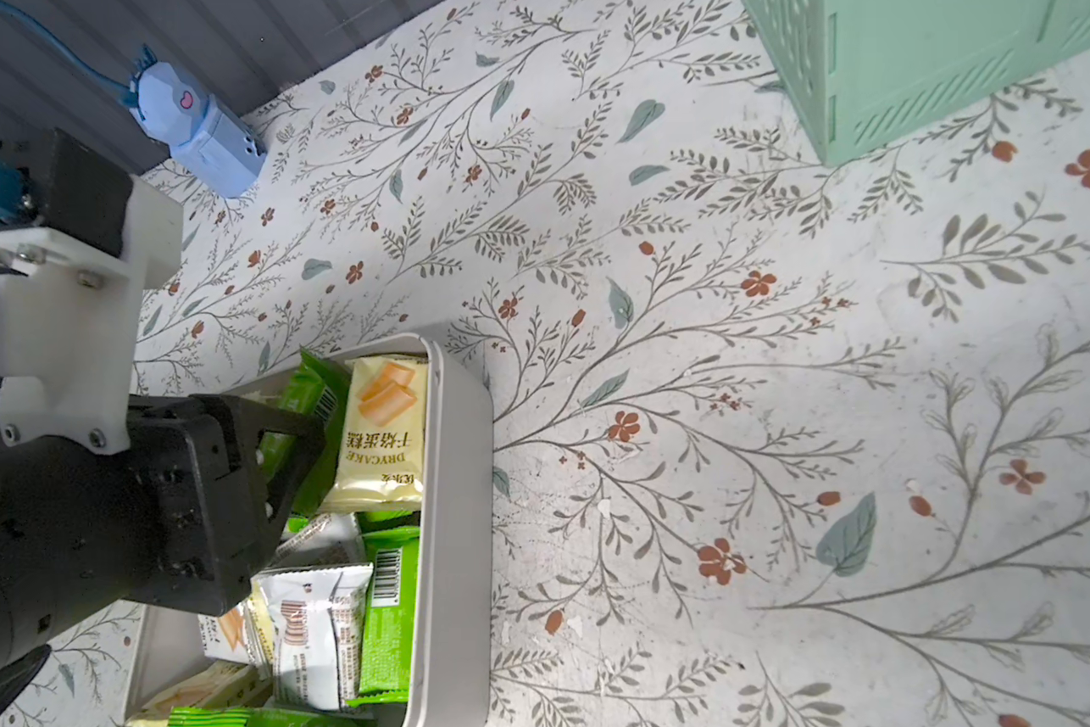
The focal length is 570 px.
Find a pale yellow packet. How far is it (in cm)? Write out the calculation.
Location: (379, 460)
Edges: (371, 511), (377, 356)
Span in the image = sqrt((377 - 371)^2 + (511 - 356)^2) = 155 px
Real span ≈ 7.3 cm
Depth = focal length * real span / span in the image = 570 * 7.3 / 155 = 26.8 cm
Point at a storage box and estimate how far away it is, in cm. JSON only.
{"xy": [441, 718], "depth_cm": 23.6}
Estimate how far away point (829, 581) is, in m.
0.225
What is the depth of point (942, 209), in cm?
25.4
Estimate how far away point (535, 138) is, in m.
0.388
